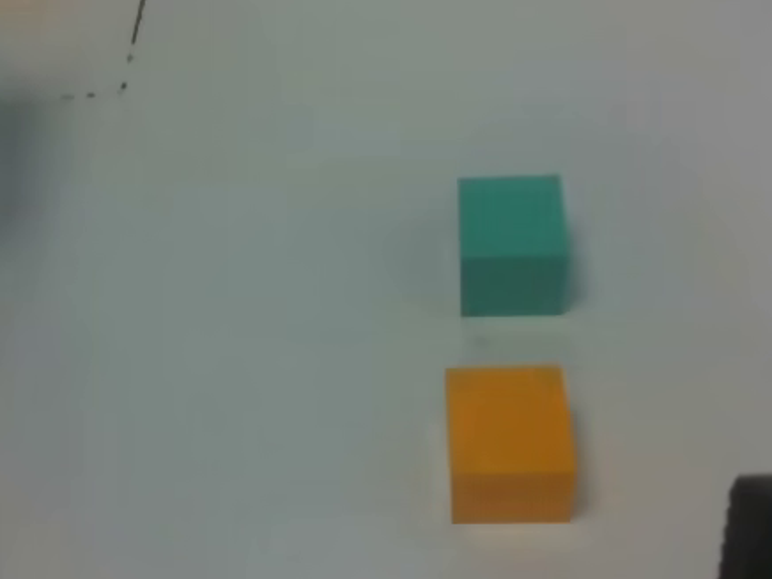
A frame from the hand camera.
If the robot collected items in top-down order as shown in the photo, which of the orange cube located at [510, 443] or the teal cube located at [514, 247] would be collected later?
Answer: the orange cube
If the photo were a map with north at the top, would the orange cube located at [510, 443] be north of the teal cube located at [514, 247]?
Answer: no
If the image were rotated by four quarter turns, would the orange cube located at [510, 443] sit on the right or left?
Answer: right
